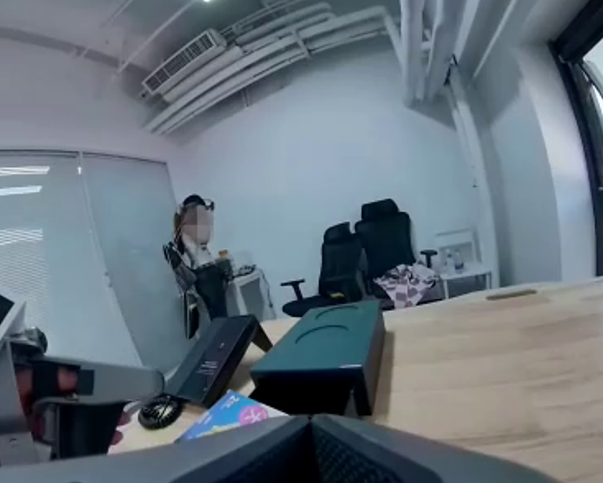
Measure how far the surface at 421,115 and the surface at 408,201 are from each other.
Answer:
around 0.84 metres
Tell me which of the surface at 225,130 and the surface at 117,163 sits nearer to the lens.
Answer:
the surface at 117,163
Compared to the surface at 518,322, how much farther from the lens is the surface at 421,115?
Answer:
around 1.86 metres
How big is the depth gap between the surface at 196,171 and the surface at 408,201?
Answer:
around 0.88 metres
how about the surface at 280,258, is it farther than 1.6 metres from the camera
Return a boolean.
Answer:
true
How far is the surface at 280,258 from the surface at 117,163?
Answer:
around 2.12 metres
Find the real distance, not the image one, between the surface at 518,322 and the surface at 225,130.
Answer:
around 3.28 metres
